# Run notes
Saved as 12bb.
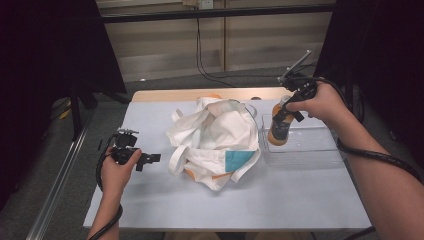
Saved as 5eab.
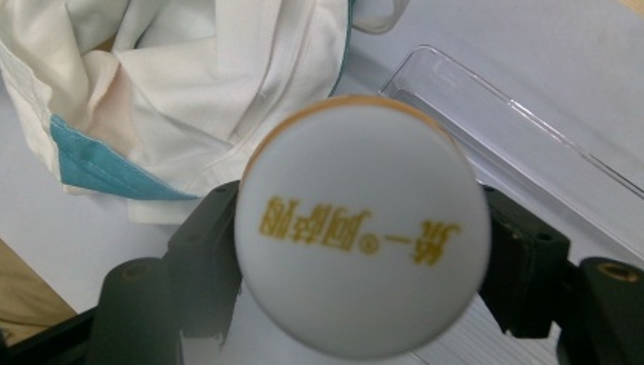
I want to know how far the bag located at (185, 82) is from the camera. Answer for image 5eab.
214 mm
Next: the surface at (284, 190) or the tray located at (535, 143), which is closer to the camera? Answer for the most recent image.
The surface at (284, 190)
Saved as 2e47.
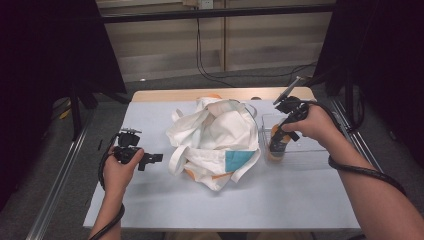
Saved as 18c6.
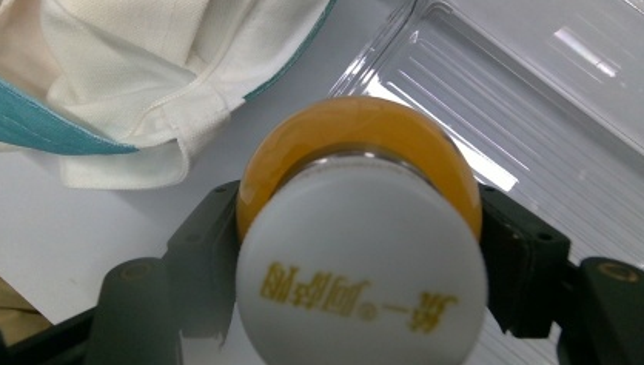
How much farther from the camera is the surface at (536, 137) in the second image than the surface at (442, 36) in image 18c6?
67 mm
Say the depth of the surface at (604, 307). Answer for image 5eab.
55 mm
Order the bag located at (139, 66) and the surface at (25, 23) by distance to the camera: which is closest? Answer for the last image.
The bag located at (139, 66)
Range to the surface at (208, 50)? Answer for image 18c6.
144 mm
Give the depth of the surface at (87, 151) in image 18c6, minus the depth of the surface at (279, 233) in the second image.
71 mm
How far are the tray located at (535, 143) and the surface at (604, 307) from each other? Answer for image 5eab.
257 mm
